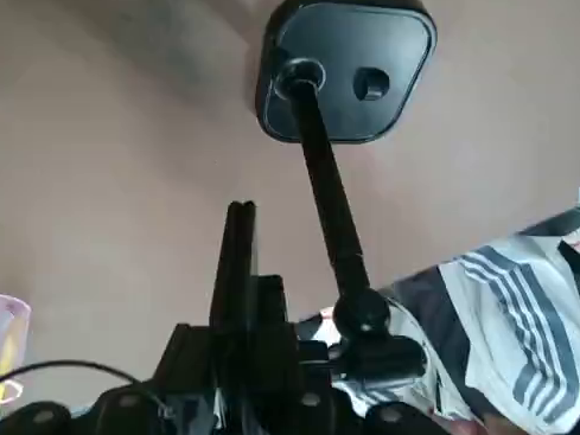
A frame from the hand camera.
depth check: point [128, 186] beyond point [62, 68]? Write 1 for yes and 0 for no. 1
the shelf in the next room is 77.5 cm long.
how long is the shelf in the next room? 77.5 cm
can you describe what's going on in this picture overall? a black rounded-square plate on a thin pole stands out against a plain beige surface, with black gripper parts along the bottom. there's striped white and grey fabric at the lower right, and part of a pinkish, see-through object at the left edge.
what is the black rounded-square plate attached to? it's attached to the end of a thin black pole.
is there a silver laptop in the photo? no, there isn't one
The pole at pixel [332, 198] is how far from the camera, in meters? 0.261 m
